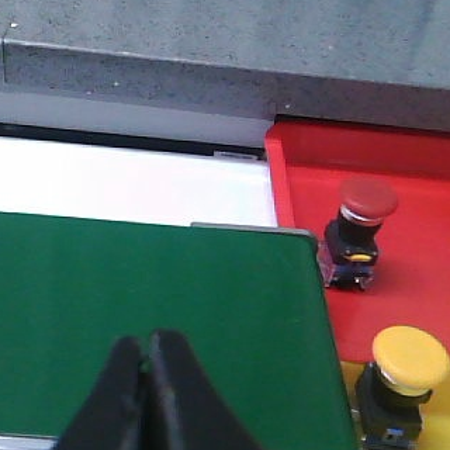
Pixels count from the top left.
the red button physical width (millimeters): 35
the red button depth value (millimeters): 447
